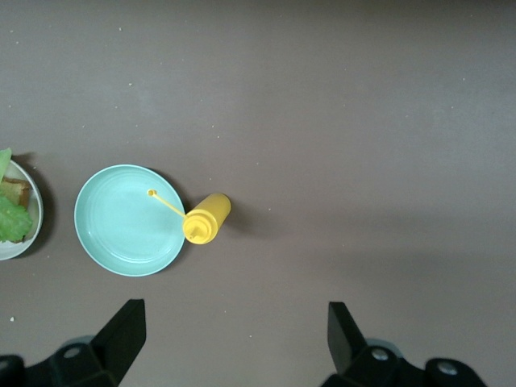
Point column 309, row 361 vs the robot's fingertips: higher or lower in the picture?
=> Lower
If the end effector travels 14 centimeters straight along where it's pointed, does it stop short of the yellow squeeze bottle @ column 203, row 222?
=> Yes
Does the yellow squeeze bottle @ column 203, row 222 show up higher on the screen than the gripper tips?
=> Yes
